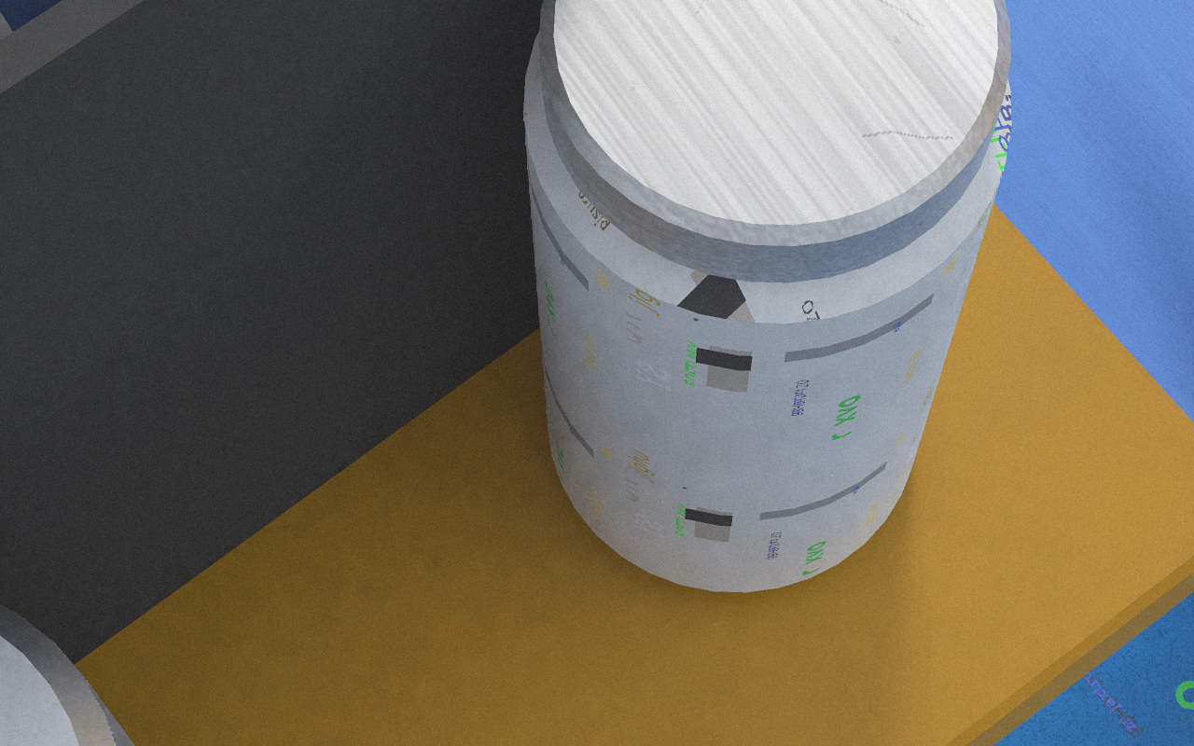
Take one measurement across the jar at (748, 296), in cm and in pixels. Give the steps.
Actual span ≈ 6.5 cm
Opposite edges: (537, 296), (964, 296)
Span in the image = 964 − 537 = 427 px
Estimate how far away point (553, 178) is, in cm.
33.2
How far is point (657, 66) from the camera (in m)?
0.318
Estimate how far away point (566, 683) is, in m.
0.433
